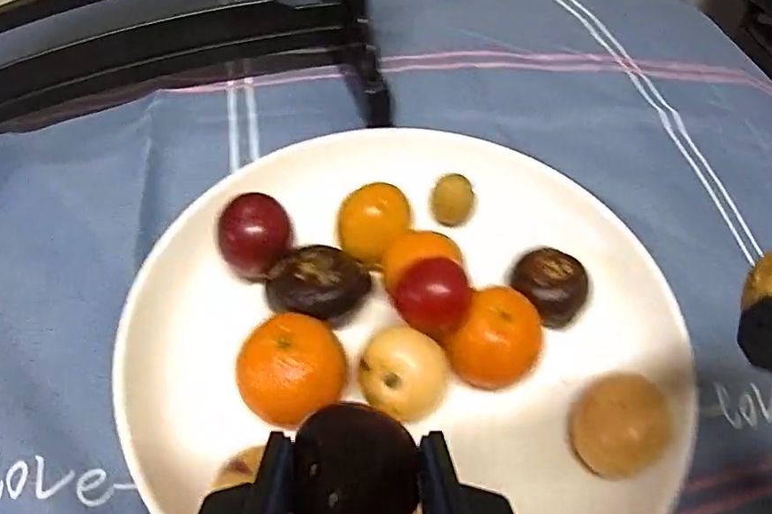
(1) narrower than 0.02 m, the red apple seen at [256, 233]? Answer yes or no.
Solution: no
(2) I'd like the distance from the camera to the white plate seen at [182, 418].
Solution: 0.217 m
